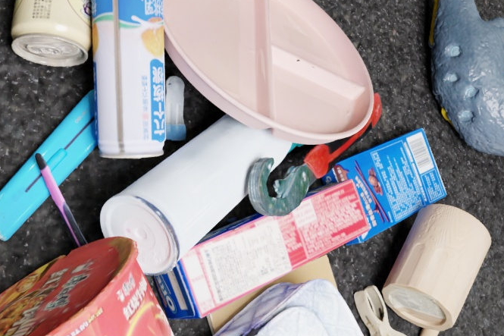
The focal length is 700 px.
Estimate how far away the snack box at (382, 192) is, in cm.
75.5
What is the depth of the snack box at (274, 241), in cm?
61.7
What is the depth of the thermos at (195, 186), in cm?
58.1
